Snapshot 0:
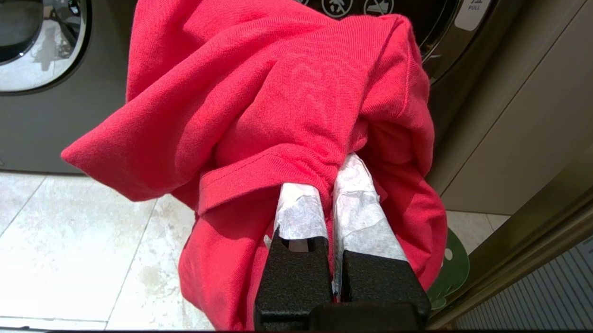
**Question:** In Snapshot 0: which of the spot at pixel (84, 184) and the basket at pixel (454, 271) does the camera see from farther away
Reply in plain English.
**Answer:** The spot at pixel (84, 184) is the more distant one.

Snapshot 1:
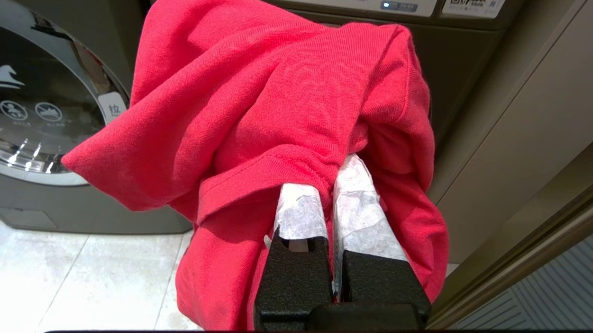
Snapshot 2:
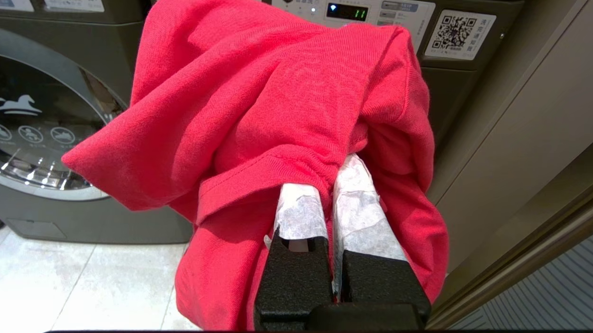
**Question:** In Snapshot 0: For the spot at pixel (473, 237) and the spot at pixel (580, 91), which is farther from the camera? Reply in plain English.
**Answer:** The spot at pixel (473, 237) is farther.

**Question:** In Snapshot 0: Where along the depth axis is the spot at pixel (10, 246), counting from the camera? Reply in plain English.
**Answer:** Depth: 0.739 meters.

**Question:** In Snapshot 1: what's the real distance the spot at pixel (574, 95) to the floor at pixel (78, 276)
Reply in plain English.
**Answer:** Close to 1.439 meters.

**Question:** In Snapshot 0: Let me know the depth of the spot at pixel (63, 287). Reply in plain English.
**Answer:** Close to 0.692 meters.

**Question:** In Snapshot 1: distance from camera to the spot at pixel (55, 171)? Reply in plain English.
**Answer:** Maybe 0.848 meters.

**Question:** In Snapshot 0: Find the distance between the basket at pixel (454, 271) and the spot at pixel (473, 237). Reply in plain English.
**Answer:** Roughly 0.465 meters in a straight line.

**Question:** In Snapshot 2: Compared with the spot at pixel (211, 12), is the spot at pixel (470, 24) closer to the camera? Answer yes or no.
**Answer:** no

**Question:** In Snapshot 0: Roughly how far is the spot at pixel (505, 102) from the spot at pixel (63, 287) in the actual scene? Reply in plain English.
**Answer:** ~1.060 meters

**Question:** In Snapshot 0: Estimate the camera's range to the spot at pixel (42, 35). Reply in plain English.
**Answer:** Depth: 0.585 meters.

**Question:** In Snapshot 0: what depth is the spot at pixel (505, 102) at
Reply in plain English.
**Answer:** About 0.659 meters.

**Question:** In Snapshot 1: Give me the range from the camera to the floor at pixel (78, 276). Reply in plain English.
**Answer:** The camera is 1.012 meters from the floor at pixel (78, 276).

